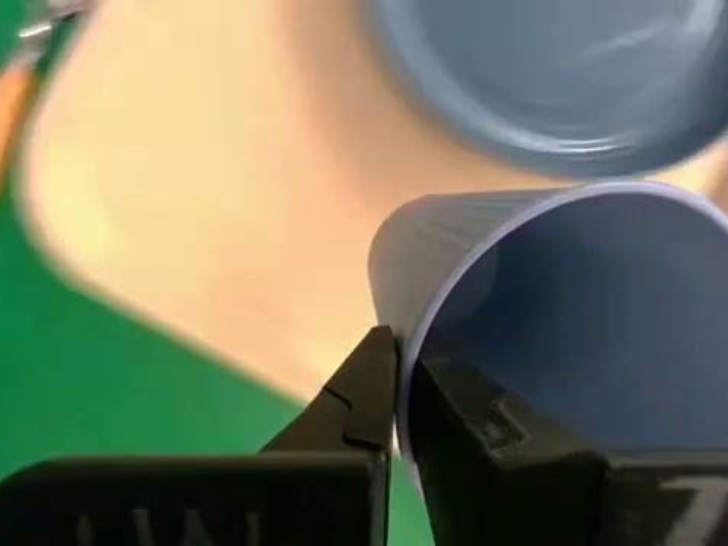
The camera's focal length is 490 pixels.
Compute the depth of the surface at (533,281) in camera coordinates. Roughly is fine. I'd say 17 cm.
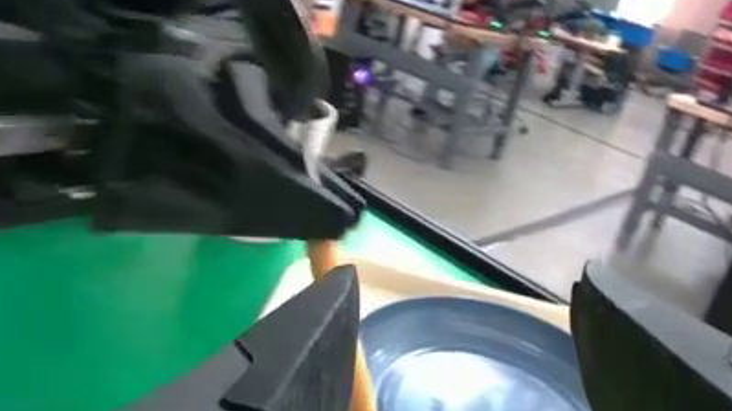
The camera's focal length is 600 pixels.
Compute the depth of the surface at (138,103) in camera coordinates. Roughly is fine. I'd say 18 cm.
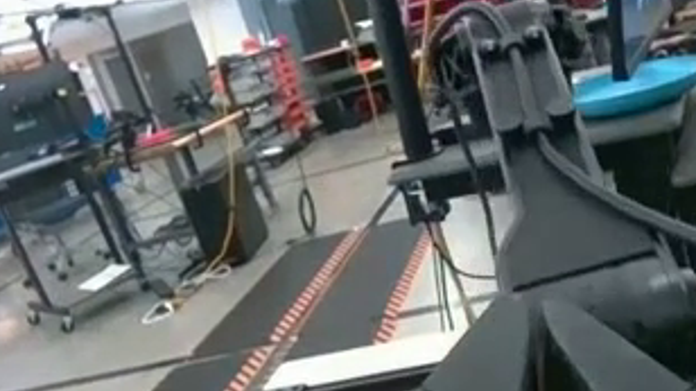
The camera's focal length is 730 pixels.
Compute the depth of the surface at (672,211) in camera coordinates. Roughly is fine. I'd say 98 cm.
